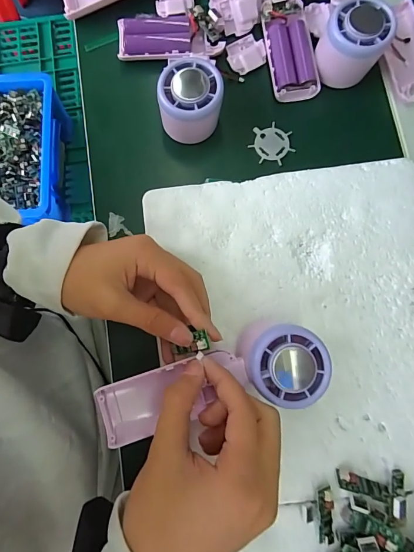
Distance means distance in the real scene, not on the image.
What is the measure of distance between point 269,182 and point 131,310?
17.1 cm

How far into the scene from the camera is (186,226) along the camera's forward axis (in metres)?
0.317

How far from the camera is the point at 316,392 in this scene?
0.847ft

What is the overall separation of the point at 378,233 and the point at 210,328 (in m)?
0.177

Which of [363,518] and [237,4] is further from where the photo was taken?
[237,4]

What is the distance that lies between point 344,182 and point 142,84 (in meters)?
0.224

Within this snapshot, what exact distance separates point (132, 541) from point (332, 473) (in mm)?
170

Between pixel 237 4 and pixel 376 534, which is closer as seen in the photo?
pixel 376 534

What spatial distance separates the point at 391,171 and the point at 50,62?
713 millimetres

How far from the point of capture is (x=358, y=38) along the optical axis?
11.54 inches

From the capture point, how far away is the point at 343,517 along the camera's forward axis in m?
0.302

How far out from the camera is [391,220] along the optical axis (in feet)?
1.067

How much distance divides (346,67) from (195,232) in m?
0.213

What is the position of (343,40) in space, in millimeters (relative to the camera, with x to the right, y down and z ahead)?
(116, -204, 300)

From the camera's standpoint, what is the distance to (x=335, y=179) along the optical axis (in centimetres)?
32.7

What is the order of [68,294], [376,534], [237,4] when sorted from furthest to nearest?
[237,4], [376,534], [68,294]

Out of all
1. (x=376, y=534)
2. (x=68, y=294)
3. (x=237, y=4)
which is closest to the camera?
(x=68, y=294)

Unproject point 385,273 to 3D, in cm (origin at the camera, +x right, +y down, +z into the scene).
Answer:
(15.2, -0.4, 32.2)

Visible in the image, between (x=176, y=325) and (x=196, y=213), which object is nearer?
(x=176, y=325)

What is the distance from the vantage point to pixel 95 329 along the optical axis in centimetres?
47.4

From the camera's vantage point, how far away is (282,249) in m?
0.320

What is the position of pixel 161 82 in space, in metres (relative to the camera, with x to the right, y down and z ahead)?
(-0.039, -0.166, 0.284)

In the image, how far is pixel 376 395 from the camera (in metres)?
0.312
